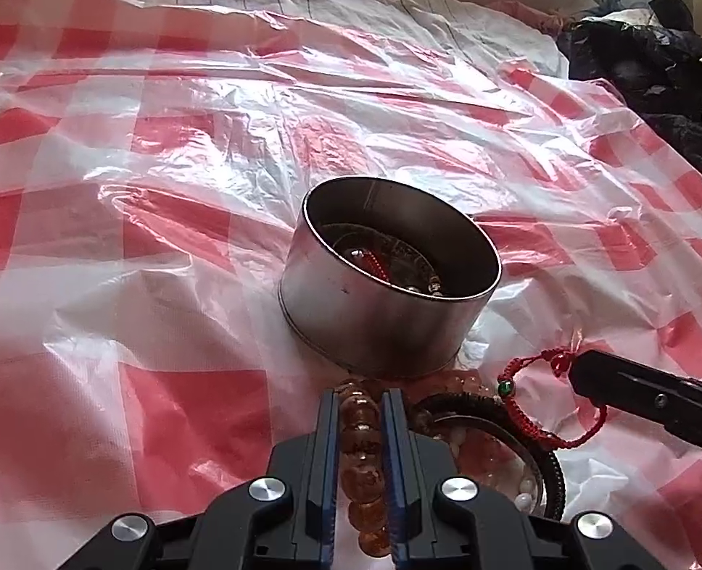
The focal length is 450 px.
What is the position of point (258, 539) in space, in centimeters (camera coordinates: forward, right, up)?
(6.9, -1.7, -4.5)

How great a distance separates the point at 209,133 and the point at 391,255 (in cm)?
15.3

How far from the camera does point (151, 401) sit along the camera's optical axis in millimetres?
141

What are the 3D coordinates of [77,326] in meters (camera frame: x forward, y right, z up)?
(0.142, -0.100, -0.015)

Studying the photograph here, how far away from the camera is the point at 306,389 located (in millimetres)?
175

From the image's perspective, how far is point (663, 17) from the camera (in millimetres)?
820

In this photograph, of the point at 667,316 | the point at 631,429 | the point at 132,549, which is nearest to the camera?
the point at 132,549

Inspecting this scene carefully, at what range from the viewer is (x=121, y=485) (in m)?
0.116

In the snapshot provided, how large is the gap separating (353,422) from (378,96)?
376 mm

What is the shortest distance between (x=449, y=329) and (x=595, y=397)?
69 millimetres

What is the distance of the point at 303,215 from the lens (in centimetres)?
18.8

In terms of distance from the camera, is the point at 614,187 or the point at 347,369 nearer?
the point at 347,369

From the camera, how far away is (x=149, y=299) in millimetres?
162

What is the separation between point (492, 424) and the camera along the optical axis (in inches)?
7.31

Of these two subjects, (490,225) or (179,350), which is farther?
(490,225)

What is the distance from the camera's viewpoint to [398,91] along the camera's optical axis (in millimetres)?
447

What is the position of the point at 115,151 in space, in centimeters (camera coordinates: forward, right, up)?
(23.5, -14.2, 8.1)

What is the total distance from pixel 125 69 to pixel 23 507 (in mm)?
366

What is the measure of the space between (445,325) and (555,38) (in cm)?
120.3

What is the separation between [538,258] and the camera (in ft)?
0.916

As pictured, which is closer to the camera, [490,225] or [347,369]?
[347,369]

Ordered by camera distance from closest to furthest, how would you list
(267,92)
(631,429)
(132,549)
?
(132,549) → (631,429) → (267,92)

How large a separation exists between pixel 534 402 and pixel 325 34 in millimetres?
499
